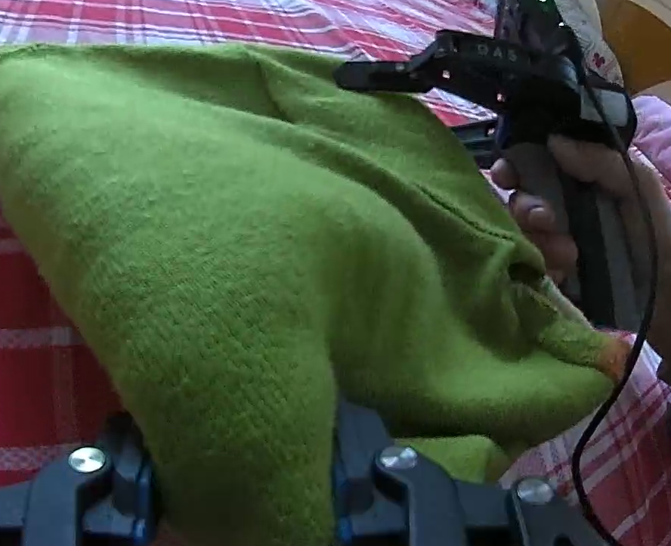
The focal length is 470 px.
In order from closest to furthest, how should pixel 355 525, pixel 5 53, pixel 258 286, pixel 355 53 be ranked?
pixel 355 525 → pixel 258 286 → pixel 5 53 → pixel 355 53

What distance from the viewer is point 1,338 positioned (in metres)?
0.120

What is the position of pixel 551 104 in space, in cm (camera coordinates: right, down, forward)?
(11.0, -7.9, 20.0)

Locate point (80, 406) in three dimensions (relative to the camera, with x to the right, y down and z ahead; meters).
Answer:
(-0.076, 0.042, 0.121)

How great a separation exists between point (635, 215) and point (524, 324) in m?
0.106

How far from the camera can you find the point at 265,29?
0.392 m

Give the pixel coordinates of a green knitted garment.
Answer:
[225, 224]

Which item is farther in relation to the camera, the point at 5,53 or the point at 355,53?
the point at 355,53

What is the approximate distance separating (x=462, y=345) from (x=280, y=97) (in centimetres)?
13.7

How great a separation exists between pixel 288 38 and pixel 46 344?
0.365 metres

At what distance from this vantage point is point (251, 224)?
10.5 centimetres

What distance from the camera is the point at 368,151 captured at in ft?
0.652

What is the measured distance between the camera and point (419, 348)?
136 mm

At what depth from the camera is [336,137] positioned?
0.652ft

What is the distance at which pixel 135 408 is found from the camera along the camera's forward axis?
8.1cm

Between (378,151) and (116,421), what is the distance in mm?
158

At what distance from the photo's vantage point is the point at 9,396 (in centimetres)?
11.1

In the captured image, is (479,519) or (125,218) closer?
(479,519)
